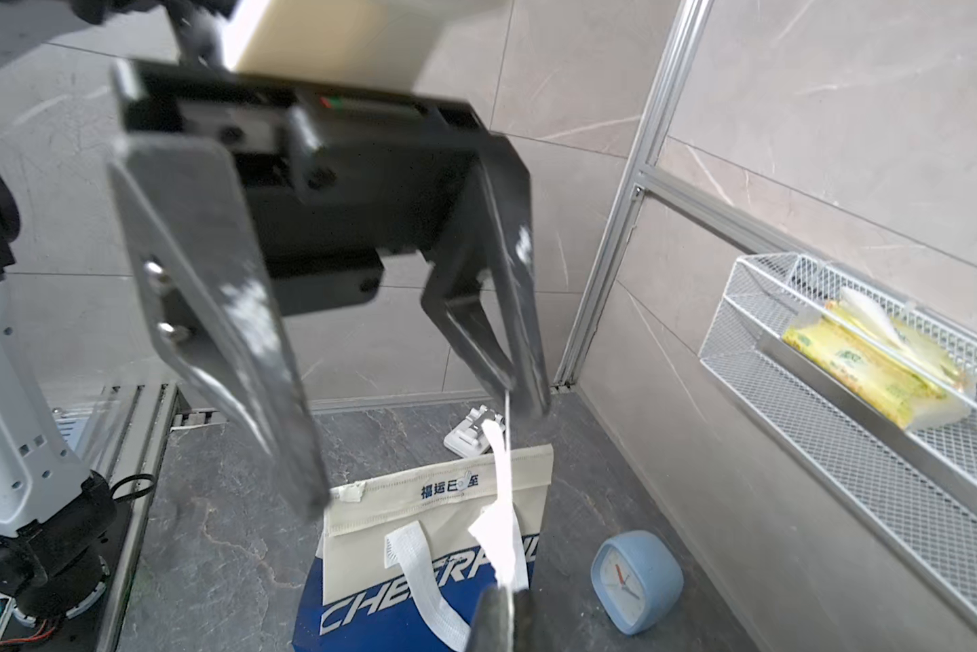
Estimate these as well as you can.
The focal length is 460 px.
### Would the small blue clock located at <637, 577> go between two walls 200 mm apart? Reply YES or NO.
YES.

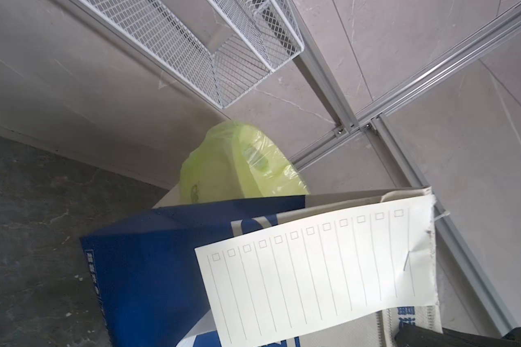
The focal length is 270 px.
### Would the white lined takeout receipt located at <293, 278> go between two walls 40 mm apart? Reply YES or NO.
NO.

